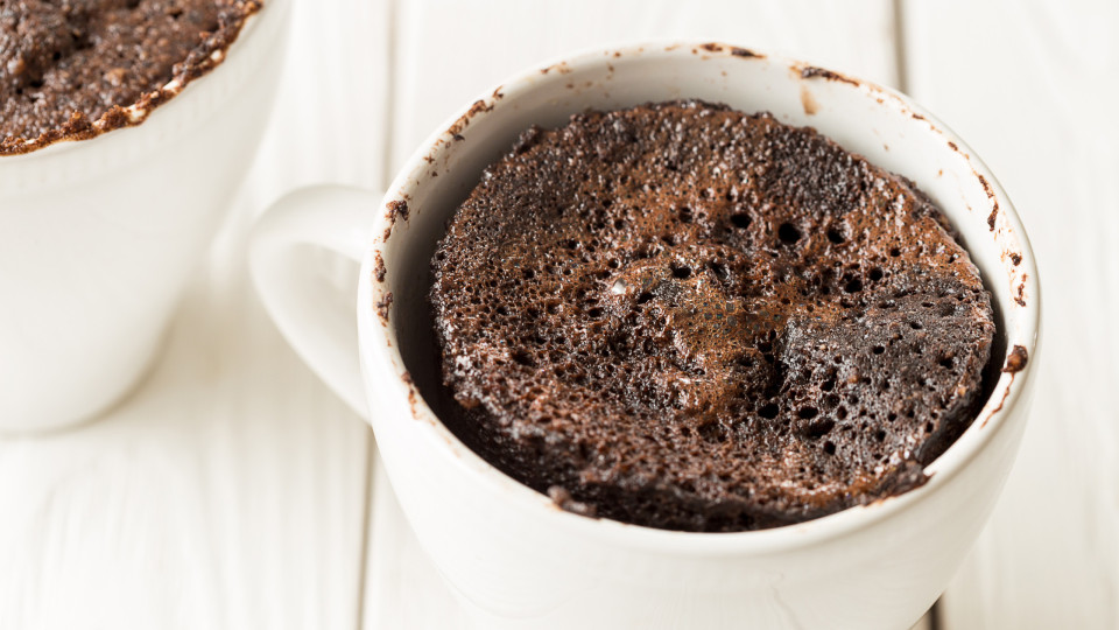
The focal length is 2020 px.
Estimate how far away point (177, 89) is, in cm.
30.6
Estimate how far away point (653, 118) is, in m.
0.299
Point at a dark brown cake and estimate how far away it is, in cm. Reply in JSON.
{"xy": [705, 321], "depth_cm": 27.5}
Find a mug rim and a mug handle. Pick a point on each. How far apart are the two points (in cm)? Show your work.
Mug rim: at (684, 539), depth ≈ 24.5 cm
Mug handle: at (307, 284), depth ≈ 34.0 cm
Gap in the image plane ≈ 6.6 cm
Depth gap = 34.0 − 24.5 = 9.5 cm
Straight-line distance = √(gap in the image plane² + depth gap²) = √(6.6² + 9.5²) = 11.6 cm
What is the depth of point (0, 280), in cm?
30.8
